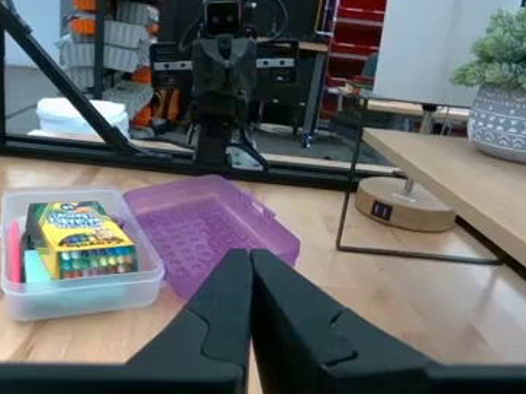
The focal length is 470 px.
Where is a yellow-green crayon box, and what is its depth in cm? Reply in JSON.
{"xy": [84, 246], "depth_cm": 39.8}
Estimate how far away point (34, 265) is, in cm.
39.4
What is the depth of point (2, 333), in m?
0.350
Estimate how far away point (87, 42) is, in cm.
256.0
